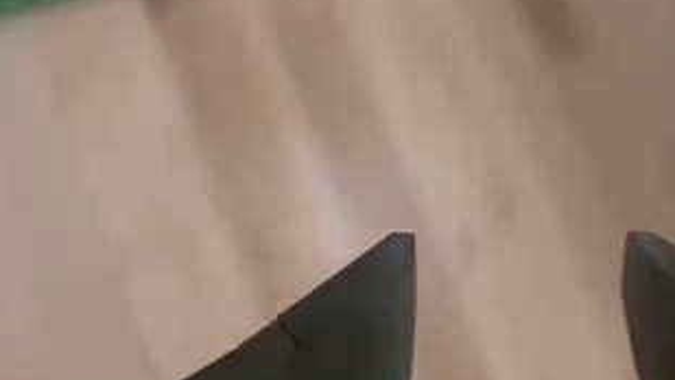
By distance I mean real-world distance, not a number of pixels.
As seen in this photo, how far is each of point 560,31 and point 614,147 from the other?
0.067m

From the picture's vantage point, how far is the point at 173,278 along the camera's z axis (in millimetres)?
294

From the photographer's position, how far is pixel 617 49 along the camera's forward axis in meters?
0.363

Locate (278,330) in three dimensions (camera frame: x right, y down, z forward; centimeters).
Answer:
(-0.6, 1.4, 7.6)

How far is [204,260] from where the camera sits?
29.8 centimetres

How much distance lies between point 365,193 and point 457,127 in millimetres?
56

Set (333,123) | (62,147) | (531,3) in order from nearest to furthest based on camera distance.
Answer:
1. (62,147)
2. (333,123)
3. (531,3)

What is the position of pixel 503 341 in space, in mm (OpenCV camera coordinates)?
(75, 68, 317)

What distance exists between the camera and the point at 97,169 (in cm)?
29.7

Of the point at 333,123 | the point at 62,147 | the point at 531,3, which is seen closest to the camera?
the point at 62,147

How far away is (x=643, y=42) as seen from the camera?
0.368 m

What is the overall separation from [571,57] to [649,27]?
2.30 inches

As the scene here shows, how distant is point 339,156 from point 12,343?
0.141 metres

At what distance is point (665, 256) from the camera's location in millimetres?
90

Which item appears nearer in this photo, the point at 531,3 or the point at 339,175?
the point at 339,175

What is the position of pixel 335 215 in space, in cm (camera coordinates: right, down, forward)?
(0.0, 1.0, 31.3)

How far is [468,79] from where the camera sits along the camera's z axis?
0.340m

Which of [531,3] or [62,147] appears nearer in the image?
[62,147]

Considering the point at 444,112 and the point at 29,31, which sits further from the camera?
the point at 444,112

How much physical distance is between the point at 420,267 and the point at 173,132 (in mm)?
119

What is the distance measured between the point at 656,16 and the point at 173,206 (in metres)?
0.275

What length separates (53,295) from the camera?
28.5cm

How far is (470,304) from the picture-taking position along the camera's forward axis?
317 millimetres
